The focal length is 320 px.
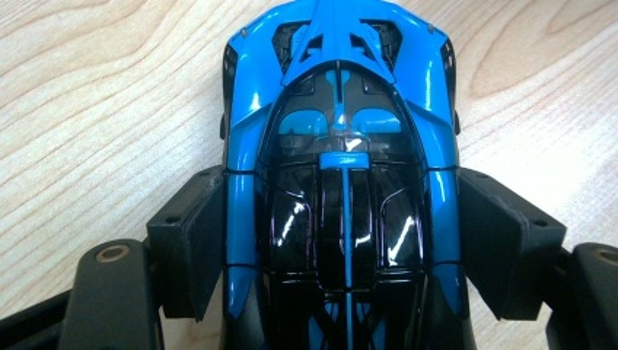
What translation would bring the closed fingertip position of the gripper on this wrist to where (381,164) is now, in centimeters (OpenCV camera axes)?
(0.7, -1.0, -4.0)

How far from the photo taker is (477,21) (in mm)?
118

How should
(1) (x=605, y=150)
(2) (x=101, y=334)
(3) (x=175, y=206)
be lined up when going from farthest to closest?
(1) (x=605, y=150)
(3) (x=175, y=206)
(2) (x=101, y=334)

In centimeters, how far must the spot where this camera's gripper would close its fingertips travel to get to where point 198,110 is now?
5.9

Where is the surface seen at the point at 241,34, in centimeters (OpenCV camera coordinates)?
(-1.8, -3.8, 8.4)

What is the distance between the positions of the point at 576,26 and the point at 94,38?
0.18m

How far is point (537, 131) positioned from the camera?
0.11 metres

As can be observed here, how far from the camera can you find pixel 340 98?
78mm

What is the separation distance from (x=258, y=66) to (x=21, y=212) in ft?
0.33

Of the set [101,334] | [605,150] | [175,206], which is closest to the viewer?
[101,334]

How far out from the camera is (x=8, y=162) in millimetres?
113

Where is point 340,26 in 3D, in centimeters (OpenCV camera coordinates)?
(0.8, -3.9, 8.3)

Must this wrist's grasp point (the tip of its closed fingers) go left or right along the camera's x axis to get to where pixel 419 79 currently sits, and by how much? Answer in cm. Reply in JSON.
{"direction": "right", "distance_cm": 1.8}

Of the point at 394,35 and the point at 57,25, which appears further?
the point at 57,25

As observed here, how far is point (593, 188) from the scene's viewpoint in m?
0.11

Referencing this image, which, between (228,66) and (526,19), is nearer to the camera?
(228,66)

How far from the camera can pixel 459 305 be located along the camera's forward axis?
0.07 m

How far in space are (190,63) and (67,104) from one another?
48mm

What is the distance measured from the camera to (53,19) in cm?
12.2

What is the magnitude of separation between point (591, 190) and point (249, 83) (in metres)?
0.12

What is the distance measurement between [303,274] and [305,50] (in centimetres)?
5.6

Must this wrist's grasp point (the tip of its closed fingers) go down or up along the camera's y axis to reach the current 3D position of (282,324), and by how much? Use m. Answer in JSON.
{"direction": "down", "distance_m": 0.026}

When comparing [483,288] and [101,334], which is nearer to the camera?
[101,334]

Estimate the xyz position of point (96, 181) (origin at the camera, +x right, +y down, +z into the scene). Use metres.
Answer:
(-0.075, 0.002, 0.111)

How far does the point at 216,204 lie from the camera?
75 mm

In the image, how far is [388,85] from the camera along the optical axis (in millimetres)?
78

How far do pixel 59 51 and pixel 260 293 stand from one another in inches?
4.79
